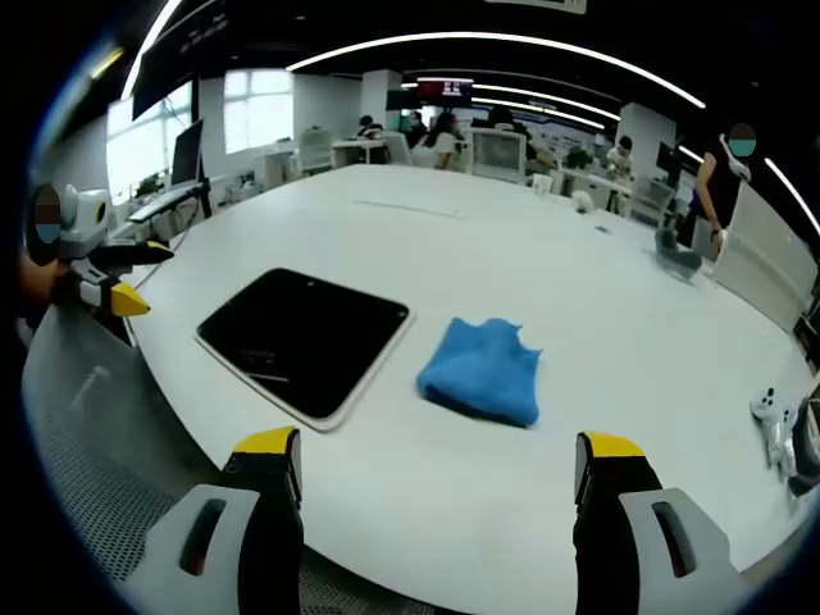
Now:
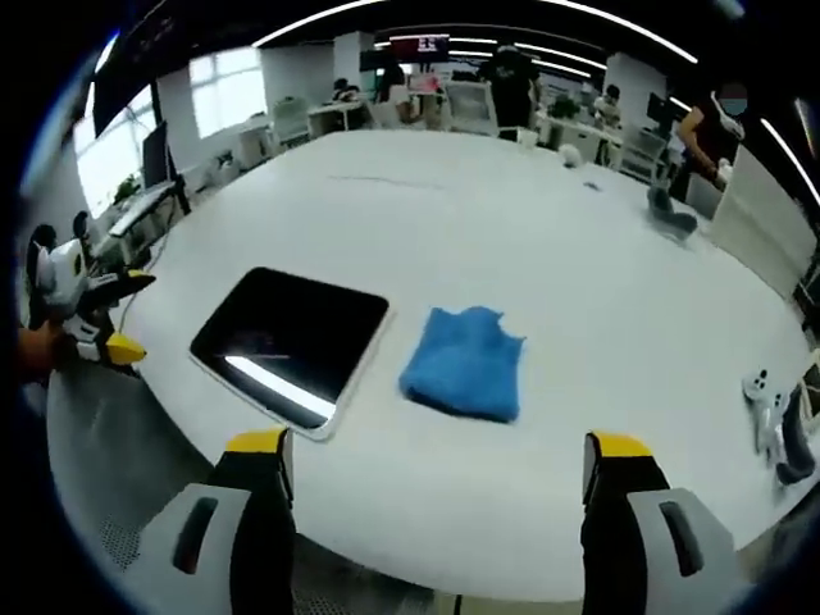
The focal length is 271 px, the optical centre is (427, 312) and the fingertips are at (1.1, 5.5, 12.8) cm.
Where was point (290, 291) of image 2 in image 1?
[308, 292]
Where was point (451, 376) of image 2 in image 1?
[470, 378]
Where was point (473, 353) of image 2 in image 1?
[492, 360]
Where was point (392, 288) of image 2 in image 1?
[412, 299]
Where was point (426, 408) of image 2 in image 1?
[441, 408]
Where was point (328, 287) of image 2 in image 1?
[348, 291]
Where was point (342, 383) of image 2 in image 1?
[356, 379]
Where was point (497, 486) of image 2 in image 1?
[514, 492]
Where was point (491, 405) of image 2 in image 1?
[510, 408]
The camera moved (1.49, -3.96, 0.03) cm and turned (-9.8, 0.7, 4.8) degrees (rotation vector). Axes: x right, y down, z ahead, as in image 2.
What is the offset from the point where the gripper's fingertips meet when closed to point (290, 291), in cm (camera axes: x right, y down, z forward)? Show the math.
In image 1: (308, 292)
Lens distortion: small
Corrected for the turn = (308, 292) rotated by (9.8, -0.7, -4.8) degrees = (298, 255)
Disparity in y = 255 - 291 = -36 px
Pixels from centre = 255 - 312 = -57 px
Depth = (focal length * move down - pixels from centre * move ahead) / disparity = (271 * (-3.96) - (-57) * 0.03) / (-36) = (-1073.16 - (-1.71)) / (-36) = -1071.45 / (-36) = 29.8 cm
Right of the camera ≈ -16.8 cm
Down from the camera ≈ -2.6 cm
From the fingertips = (right, down, depth) - fingertips = (-16.8, -2.6, 29.8) - (1.1, 5.5, 12.8) = (-17.9, -8.1, 17.0) cm
Would closing now pinch that exact spot? no
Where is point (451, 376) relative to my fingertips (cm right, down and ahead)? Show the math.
In image 1: (470, 378)
Lens distortion: small
Corrected for the turn = (470, 378) rotated by (9.8, -0.7, -4.8) degrees = (469, 327)
Disparity in y = 327 - 376 = -49 px
Pixels from centre = 327 - 312 = 15 px
Depth = (focal length * move down - pixels from centre * move ahead) / disparity = (271 * (-3.96) - 15 * 0.03) / (-49) = (-1073.16 - 0.45) / (-49) = -1073.61 / (-49) = 21.9 cm
Right of the camera = (x - centre x) * depth / focal length = (451 - 427) * 21.9 / 271 = 1.9 cm
Down from the camera = (y - centre y) * depth / focal length = (376 - 312) * 21.9 / 271 = 5.2 cm
From the fingertips = (right, down, depth) - fingertips = (1.9, 5.2, 21.9) - (1.1, 5.5, 12.8) = (0.8, -0.3, 9.1) cm
Would closing now pinch that exact spot? no
